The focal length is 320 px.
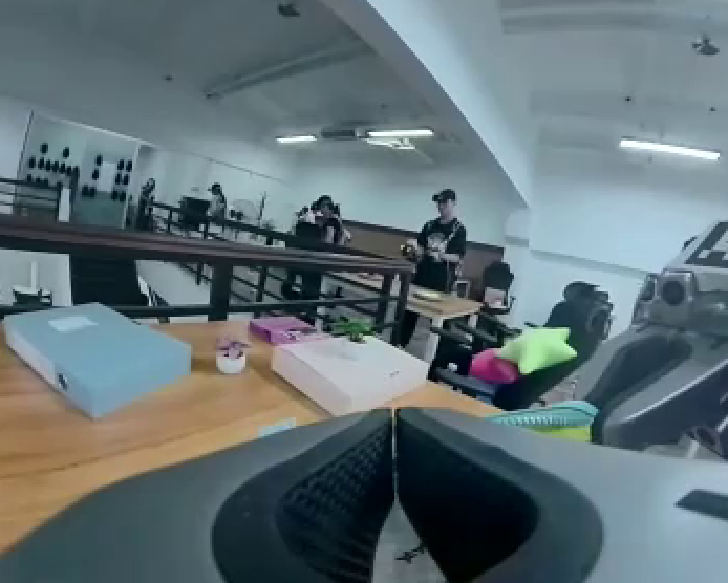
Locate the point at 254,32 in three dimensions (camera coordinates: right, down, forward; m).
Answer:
(-1.452, -3.239, 3.165)

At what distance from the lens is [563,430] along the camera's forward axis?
13.9 cm

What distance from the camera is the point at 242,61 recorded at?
13.135 ft

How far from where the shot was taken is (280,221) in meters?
6.027

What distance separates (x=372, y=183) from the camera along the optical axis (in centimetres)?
591.3

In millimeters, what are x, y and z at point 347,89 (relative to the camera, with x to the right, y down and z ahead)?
(-296, -3096, 4283)

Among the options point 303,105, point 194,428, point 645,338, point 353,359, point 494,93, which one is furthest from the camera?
point 303,105

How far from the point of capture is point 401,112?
4730 millimetres

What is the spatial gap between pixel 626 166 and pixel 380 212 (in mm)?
4252

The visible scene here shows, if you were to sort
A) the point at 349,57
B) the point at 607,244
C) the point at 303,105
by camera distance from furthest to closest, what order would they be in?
the point at 303,105 → the point at 607,244 → the point at 349,57

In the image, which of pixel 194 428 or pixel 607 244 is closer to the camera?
pixel 194 428

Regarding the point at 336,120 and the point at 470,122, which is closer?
the point at 470,122

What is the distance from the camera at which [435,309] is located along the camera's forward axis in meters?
2.060

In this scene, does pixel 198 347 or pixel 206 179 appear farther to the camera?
pixel 206 179

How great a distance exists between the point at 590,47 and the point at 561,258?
3.073 metres

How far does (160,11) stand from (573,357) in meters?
5.302

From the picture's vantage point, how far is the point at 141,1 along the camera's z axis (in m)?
2.475

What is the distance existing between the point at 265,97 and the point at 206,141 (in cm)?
148.7

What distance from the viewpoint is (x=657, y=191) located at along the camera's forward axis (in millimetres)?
3369

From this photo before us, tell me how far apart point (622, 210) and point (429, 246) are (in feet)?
11.275

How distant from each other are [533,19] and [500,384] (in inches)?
120.50

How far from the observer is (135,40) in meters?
3.417

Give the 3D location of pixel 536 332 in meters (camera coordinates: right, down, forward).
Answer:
(0.749, 0.193, 1.279)
